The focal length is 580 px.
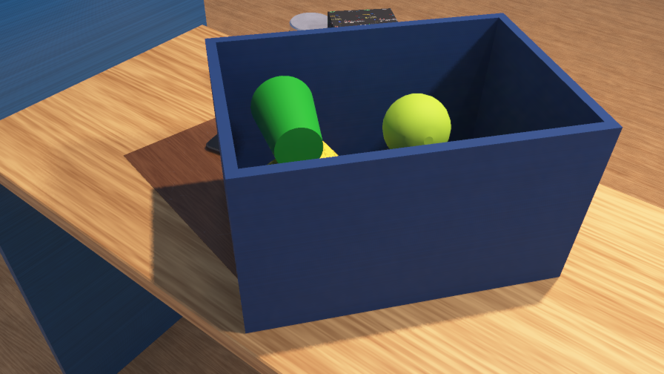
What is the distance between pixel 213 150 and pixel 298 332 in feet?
1.140

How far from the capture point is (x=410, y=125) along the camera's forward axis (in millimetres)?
611

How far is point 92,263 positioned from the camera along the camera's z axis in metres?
1.222

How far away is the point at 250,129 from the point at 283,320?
261 mm

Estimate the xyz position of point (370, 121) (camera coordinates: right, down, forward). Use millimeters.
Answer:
(52, -90, 801)

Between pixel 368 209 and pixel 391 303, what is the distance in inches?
6.23

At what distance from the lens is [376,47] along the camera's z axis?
72.9 cm

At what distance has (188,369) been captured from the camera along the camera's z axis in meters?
1.456

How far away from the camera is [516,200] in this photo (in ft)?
1.953

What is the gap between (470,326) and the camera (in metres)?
0.649

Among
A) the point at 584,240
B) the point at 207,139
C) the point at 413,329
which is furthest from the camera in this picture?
the point at 207,139

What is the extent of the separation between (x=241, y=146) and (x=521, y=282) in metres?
0.394

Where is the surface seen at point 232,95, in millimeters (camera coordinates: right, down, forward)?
(-124, -114, 725)

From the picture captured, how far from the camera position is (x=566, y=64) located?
2.668m

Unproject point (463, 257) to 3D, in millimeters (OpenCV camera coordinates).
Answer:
(144, 76, 636)

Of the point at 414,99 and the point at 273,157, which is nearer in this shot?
the point at 414,99

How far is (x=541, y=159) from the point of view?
564mm

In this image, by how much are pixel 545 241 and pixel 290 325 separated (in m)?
0.300

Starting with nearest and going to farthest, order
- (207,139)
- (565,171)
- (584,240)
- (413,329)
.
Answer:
(565,171)
(413,329)
(584,240)
(207,139)

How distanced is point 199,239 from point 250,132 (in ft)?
0.504

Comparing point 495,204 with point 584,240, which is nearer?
point 495,204

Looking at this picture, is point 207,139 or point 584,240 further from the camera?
point 207,139

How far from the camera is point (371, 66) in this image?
2.442 feet
